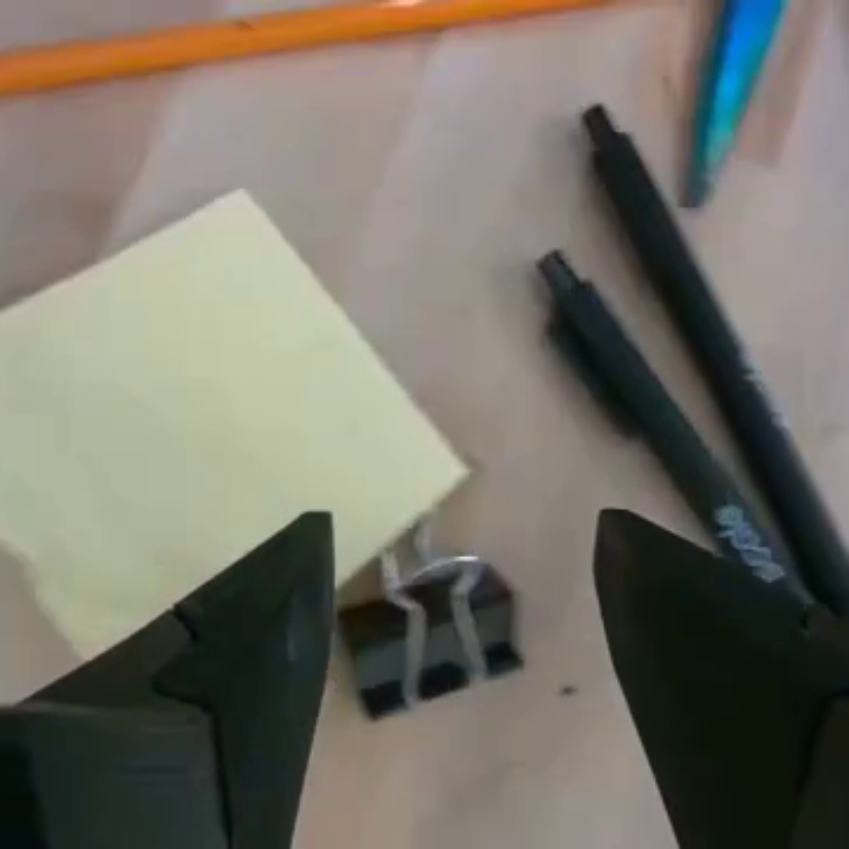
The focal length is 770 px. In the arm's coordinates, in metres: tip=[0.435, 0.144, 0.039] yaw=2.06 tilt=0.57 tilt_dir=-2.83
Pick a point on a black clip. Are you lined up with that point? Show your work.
Black clip: at (425, 647)
Spot straight below the gripper: (436, 564)
Offset right in the picture ≈ -0.004 m
Offset up in the picture ≈ -0.015 m
Picture right, in the arm's axes = (cos(yaw), sin(yaw)) = (cos(2.06), sin(2.06)) = (-0.470, 0.883)
Picture up, in the arm's axes = (-sin(yaw), cos(yaw)) = (-0.883, -0.470)
Move = offset right × picture right + offset up × picture up = -0.004 × (-0.470, 0.883) + (-0.015) × (-0.883, -0.470) = (0.015, 0.004) m
Goal = tip + move = (0.435, 0.144) + (0.015, 0.004) = (0.450, 0.148) m
Distance to move = √(0.015² + 0.004²) = 0.016 m
Lined up (within 0.02 m)? 0.016 < 0.02, so yes
